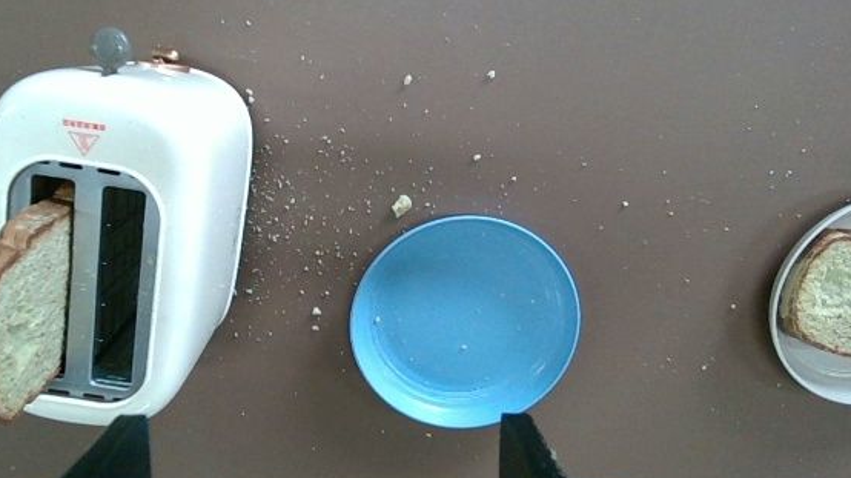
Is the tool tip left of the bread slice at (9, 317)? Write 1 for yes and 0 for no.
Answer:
0
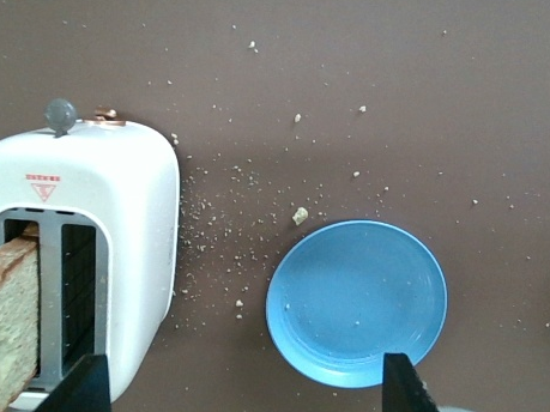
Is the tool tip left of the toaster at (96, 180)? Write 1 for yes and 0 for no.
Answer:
0
